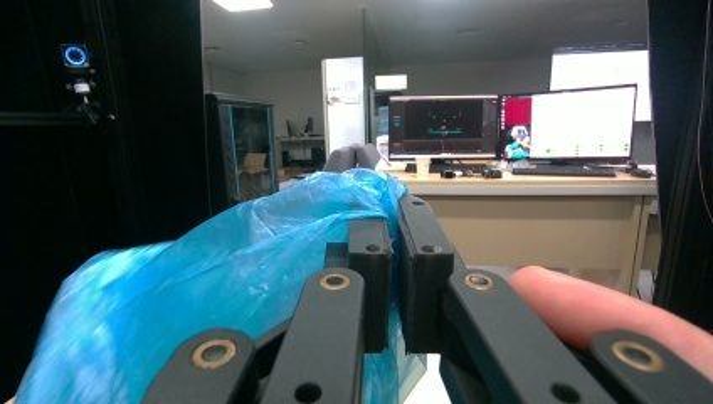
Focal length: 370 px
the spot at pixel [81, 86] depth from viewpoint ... 49 in
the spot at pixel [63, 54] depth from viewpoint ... 48 in
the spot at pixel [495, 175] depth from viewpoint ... 69 in
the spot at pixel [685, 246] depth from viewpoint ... 46 in
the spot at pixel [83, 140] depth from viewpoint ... 52 in
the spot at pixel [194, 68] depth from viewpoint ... 53 in
